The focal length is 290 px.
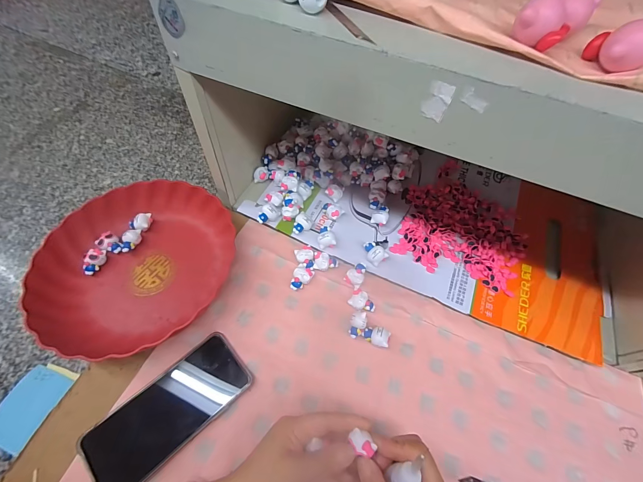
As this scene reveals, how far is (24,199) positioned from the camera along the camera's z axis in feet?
1.487

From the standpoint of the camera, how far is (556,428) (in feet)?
1.105

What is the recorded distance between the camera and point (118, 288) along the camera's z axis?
1.280 ft

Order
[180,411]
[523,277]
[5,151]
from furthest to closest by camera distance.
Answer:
[5,151], [523,277], [180,411]

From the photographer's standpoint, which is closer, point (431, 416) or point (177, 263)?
point (431, 416)

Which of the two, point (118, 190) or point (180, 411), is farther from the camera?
point (118, 190)

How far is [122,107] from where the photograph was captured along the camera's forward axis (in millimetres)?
577

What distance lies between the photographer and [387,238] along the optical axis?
1.439 ft

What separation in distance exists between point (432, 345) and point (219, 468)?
0.275 m

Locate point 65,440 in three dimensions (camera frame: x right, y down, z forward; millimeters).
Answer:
(-261, 204, 298)

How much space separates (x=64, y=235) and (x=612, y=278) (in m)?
0.762

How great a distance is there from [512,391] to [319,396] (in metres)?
0.232

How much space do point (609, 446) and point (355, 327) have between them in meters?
0.308

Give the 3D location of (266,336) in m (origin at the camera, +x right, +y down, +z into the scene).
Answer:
(-0.070, 0.121, 0.369)

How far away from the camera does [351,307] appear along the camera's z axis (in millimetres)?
383

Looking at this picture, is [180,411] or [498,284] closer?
[180,411]

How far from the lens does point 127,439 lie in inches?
11.63

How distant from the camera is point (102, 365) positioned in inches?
13.21

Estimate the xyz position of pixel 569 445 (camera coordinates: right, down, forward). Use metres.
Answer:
(0.280, 0.230, 0.330)

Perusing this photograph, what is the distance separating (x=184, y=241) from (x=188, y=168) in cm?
15.2

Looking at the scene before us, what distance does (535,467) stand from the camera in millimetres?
315

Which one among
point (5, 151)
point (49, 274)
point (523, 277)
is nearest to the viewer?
point (49, 274)

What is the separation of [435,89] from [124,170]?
51.2 cm
